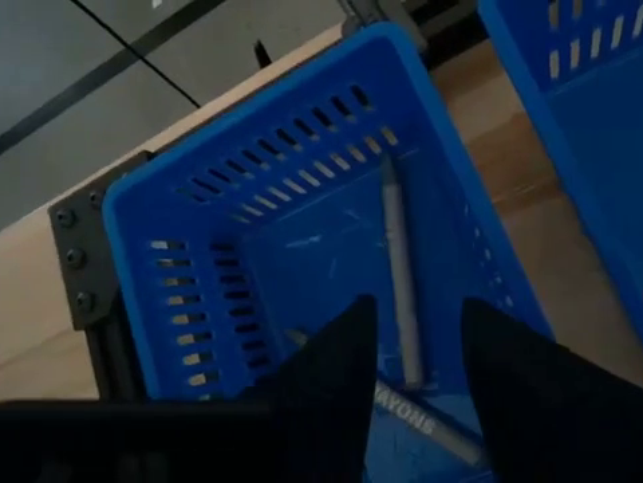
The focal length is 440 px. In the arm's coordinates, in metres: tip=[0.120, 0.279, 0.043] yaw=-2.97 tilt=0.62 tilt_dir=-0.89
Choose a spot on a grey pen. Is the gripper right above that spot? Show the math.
Grey pen: at (389, 400)
Where the gripper would land: (462, 322)
Gap right in the picture: about -0.026 m
Gap up in the picture: about -0.028 m
Picture right, in the arm's axes = (cos(yaw), sin(yaw)) = (cos(-2.97), sin(-2.97)) = (-0.985, -0.171)
Picture up, in the arm's axes = (-sin(yaw), cos(yaw)) = (0.171, -0.985)
Move = gap right * picture right + gap up * picture up = -0.026 * (-0.985, -0.171) + (-0.028) * (0.171, -0.985) = (0.021, 0.032) m
Target = tip + move = (0.120, 0.279) + (0.021, 0.032) = (0.141, 0.311) m
Length of the move = sqrt(0.021^2 + 0.032^2) = 0.038 m
Lined up (within 0.02 m)? 0.038 >= 0.02, so no
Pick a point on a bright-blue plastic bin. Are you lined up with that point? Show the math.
Bright-blue plastic bin: at (245, 219)
Where the gripper would land: (462, 322)
Gap right in the picture: about -0.083 m
Gap up in the picture: about 0.042 m
Picture right, in the arm's axes = (cos(yaw), sin(yaw)) = (cos(-2.97), sin(-2.97)) = (-0.985, -0.171)
Picture up, in the arm's axes = (-sin(yaw), cos(yaw)) = (0.171, -0.985)
Move = gap right * picture right + gap up * picture up = -0.083 * (-0.985, -0.171) + 0.042 * (0.171, -0.985) = (0.089, -0.027) m
Target = tip + move = (0.120, 0.279) + (0.089, -0.027) = (0.209, 0.252) m
Length of the move = sqrt(0.089^2 + (-0.027)^2) = 0.093 m
Lined up (within 0.02 m)? 0.093 >= 0.02, so no
